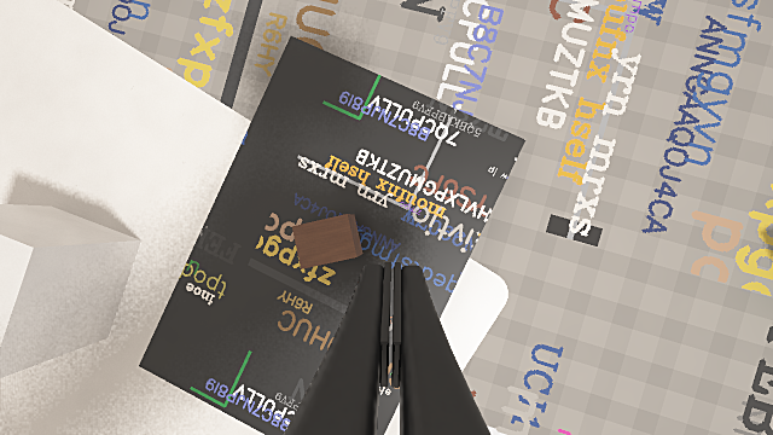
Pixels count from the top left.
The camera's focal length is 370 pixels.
Does the ray from the fingers go within 2 cm of the block near 327,241?
No

Across and up/down, how far is the block near 57,283 from where the TCP is pointing?
Left by 15.2 cm and down by 4.3 cm

How far would the fingers have to move in a straight line to touch the book near 311,169?
10.9 cm

how much do i slide the jaws over and up or down so they're lined up on the surface at 266,282
Left by 6.6 cm and down by 5.8 cm

Left of the end effector or right of it, where's the surface at 747,228?
Right

my fingertips and the surface at 288,158: how far apart?
11.7 cm

Robot self-check: advance 20 cm in gripper direction; still short of the block near 327,241?
No

How much approach distance remains between the fingertips and the surface at 747,228?
8.7 cm

